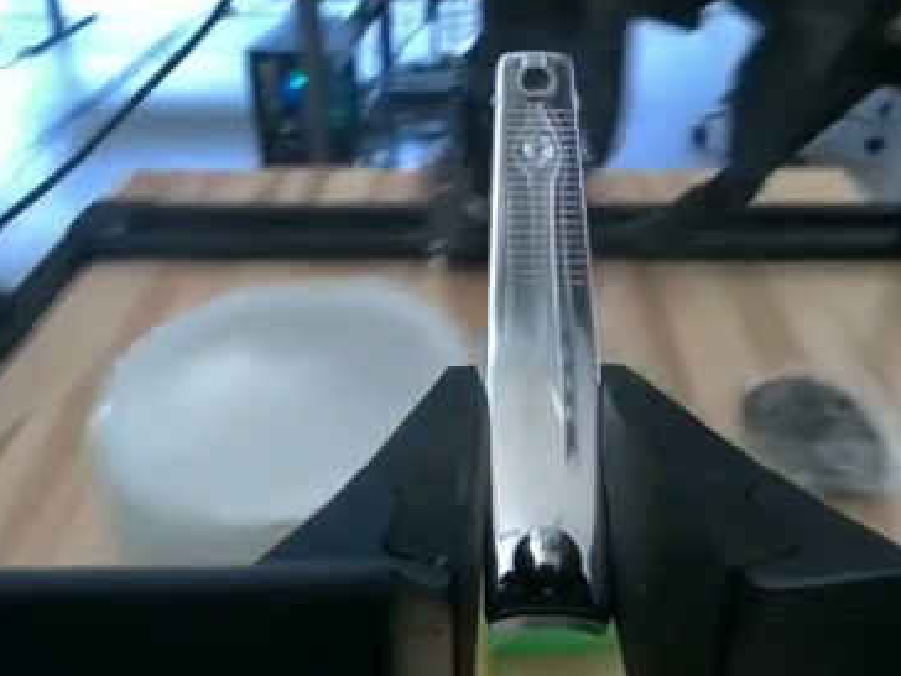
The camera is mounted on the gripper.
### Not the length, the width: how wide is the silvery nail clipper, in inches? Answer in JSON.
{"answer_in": 0.5}

